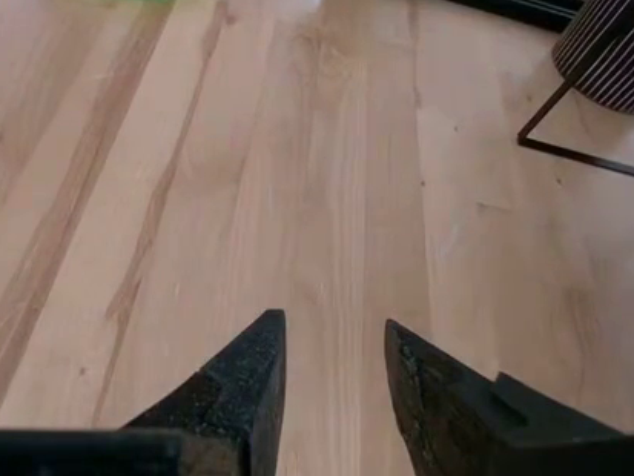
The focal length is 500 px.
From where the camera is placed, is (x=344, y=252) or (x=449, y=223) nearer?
(x=344, y=252)

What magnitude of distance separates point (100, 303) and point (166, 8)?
0.30 meters

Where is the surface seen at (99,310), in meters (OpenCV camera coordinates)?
(-0.123, 0.041, 0.273)

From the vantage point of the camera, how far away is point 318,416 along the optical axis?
27.5cm

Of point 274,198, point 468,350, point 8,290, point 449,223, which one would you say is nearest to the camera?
point 8,290

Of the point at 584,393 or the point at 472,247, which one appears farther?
the point at 472,247

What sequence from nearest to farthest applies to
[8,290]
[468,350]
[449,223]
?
[8,290] → [468,350] → [449,223]

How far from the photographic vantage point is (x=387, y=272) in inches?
13.53

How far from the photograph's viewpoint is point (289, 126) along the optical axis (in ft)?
1.30

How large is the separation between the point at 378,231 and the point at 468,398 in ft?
0.97

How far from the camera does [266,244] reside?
32.9 centimetres

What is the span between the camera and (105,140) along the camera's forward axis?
340mm

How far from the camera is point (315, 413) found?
27.6 centimetres

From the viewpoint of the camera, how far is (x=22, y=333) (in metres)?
0.25

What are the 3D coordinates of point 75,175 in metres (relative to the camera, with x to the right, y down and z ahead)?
(-0.159, -0.041, 0.318)

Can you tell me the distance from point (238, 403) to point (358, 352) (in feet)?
0.81

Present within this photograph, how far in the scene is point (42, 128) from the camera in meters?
0.33

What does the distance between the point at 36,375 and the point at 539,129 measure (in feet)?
1.51

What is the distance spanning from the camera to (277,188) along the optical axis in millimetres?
359

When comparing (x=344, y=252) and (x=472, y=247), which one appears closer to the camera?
(x=344, y=252)

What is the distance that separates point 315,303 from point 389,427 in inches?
3.31

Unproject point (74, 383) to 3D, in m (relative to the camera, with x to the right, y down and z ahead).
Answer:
(-0.126, 0.075, 0.249)

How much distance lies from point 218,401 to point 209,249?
256 mm
